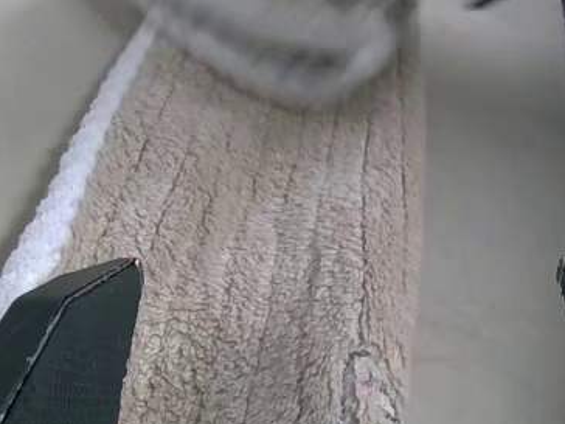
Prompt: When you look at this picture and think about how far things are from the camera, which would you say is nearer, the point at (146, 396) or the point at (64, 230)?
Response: point at (146, 396)

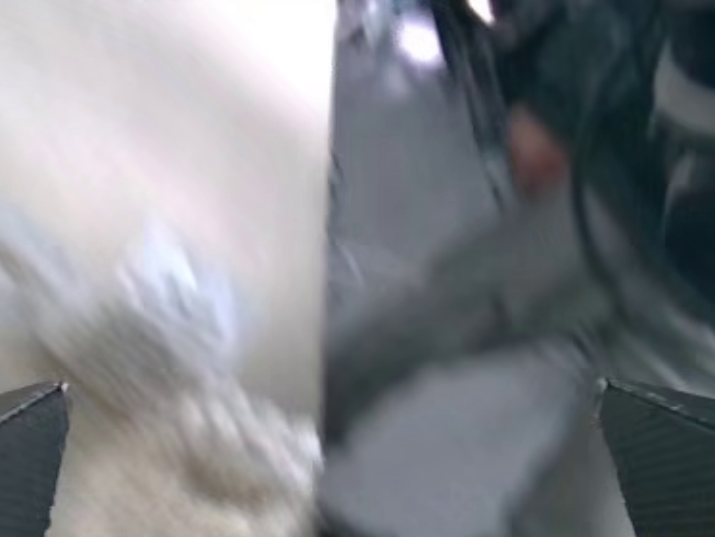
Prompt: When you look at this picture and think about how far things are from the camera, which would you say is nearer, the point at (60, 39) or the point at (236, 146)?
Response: point at (60, 39)

